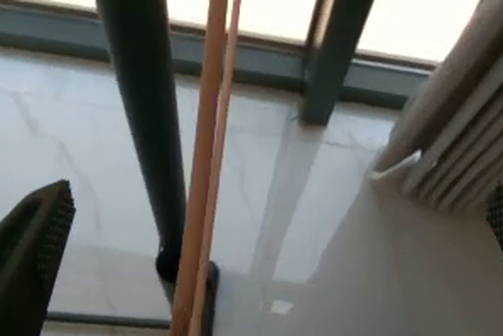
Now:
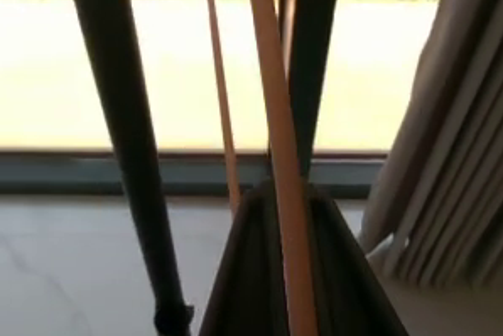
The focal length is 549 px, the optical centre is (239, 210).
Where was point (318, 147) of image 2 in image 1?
[362, 47]
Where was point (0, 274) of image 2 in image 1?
[12, 134]
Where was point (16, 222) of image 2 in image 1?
[31, 81]
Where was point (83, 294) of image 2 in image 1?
[94, 168]
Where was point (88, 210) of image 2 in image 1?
[108, 79]
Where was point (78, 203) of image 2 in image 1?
[98, 70]
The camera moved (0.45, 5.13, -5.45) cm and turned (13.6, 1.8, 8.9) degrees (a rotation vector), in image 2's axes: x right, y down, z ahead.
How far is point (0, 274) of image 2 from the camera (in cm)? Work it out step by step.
Same point in image 1: (12, 134)
Lens distortion: small
Without the rotation = (12, 134) rotated by (-13.6, -1.8, -8.9) degrees = (-8, 302)
Parallax in y = 302 − 274 = 28 px
Pixels from centre = 302 − 210 = 92 px
Depth = (focal length × move down − pixels from centre × move ahead) / parallax = (549 × 5.13 − 92 × (-5.45)) / 28 = (2816.37 − (-501.4)) / 28 = 3317.77 / 28 = 118.5 cm
